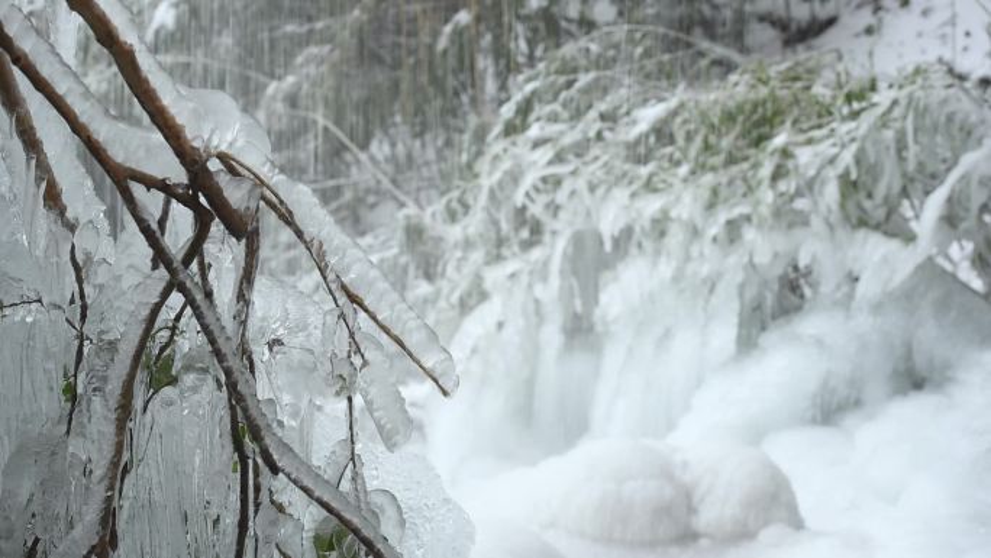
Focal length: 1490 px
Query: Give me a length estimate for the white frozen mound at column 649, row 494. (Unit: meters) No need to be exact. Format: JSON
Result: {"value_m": 0.7}
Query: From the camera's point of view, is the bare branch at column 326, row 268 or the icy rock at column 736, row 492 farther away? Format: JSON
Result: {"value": "icy rock"}
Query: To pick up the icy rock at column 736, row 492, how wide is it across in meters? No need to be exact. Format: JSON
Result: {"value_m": 0.3}
